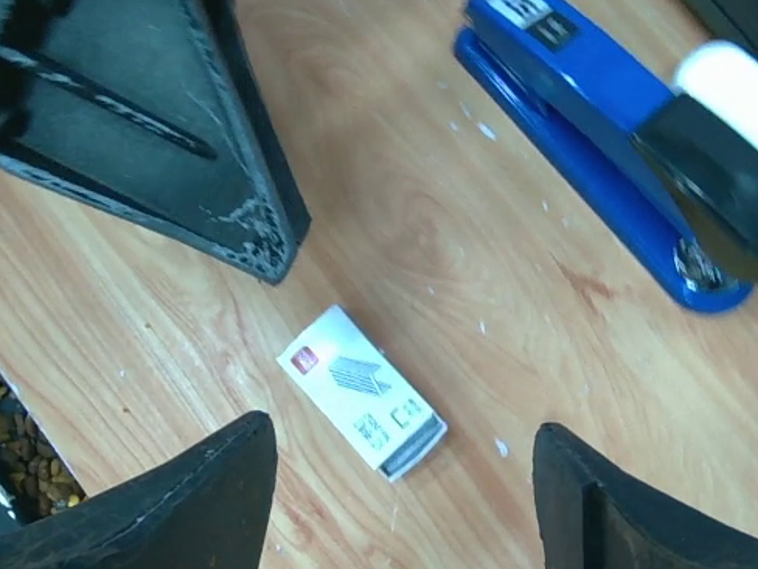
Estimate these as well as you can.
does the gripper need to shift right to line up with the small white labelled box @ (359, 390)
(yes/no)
no
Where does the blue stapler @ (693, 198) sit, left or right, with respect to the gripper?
Easy: right.
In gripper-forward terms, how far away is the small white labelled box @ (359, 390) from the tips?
That'd be 2.4 inches.
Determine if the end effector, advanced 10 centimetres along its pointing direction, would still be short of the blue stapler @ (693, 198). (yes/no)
no
